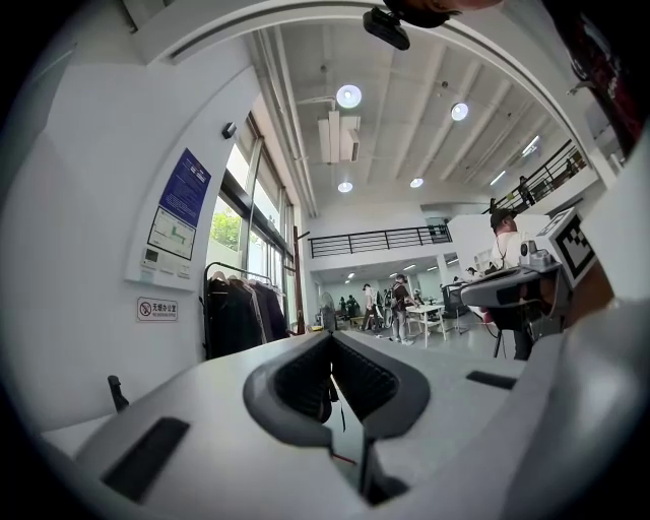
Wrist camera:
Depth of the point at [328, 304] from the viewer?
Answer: 3.98 m
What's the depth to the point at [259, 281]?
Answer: 1.45 m
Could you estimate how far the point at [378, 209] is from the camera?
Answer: 5.91 m
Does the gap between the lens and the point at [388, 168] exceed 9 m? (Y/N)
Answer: N
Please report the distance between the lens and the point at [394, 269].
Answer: 5.99 m
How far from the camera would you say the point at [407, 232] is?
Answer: 5.69 m
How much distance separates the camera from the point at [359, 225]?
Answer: 5.81 m
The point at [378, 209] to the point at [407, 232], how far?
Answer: 1.49 m
